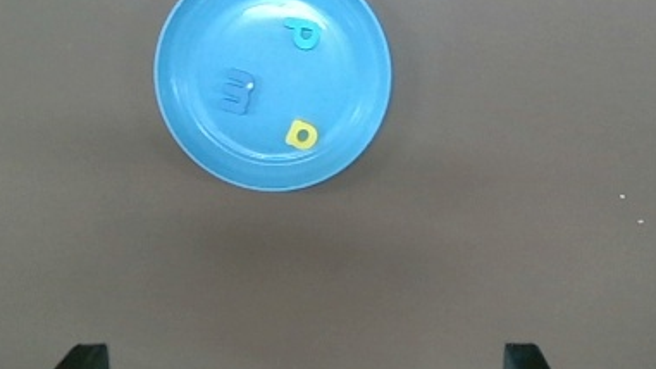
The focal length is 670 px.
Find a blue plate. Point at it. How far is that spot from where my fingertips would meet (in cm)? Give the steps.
Where the fingertips would meet: at (309, 358), depth ≈ 16.4 cm
Blue plate: at (271, 56), depth ≈ 57.5 cm
Forward = object depth − fingertip depth = 57.5 − 16.4 = 41.1 cm
Right of the fingertips ≈ -5.9 cm
Down from the fingertips ≈ -10.5 cm
Distance = √(forward² + right² + down²) = √(41.1² + (-5.9)² + (-10.5)²) = 42.8 cm
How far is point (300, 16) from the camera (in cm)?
57.0
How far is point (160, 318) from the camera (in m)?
0.615
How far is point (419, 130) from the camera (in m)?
0.598
